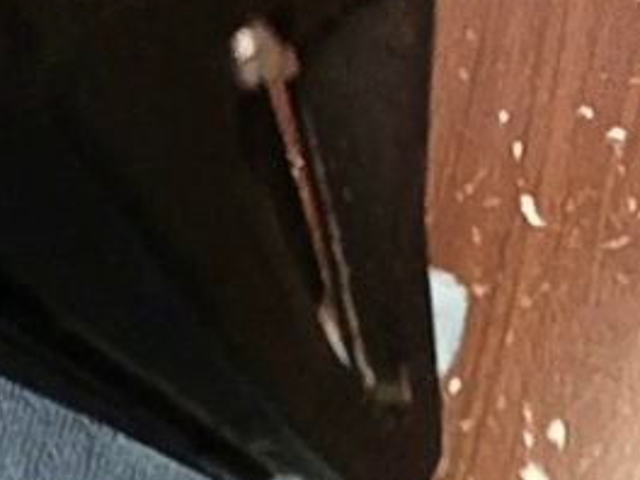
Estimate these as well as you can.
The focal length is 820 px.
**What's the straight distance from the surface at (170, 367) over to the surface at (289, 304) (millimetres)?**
Straight line: 11 mm.

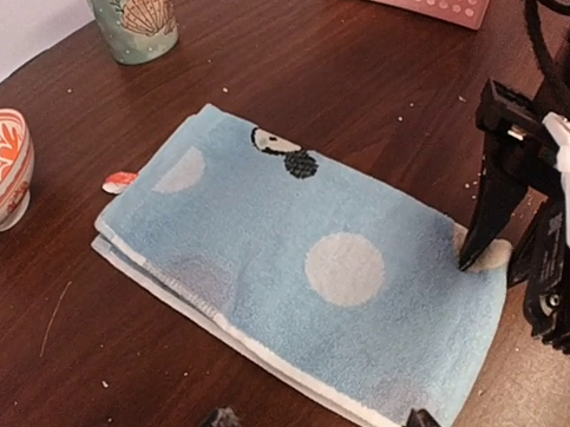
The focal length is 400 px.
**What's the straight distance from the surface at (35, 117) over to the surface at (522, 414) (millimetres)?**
Straight line: 475 mm.

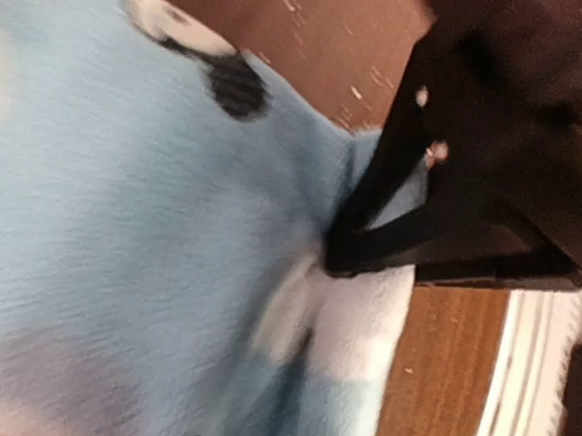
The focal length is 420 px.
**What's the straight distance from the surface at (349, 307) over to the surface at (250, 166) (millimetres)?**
Straight line: 56 mm.

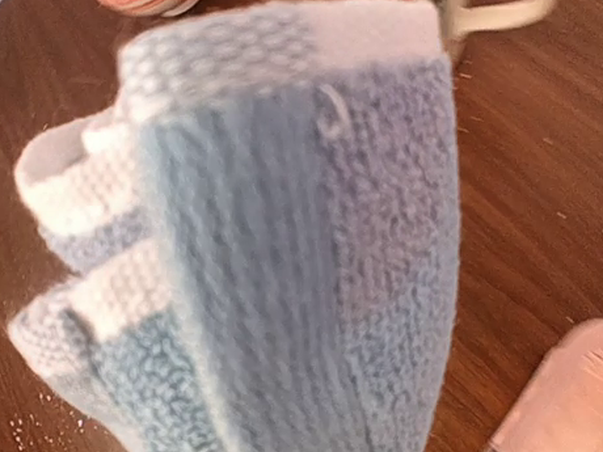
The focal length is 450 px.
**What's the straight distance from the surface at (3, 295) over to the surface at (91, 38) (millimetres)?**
Straight line: 271 mm.

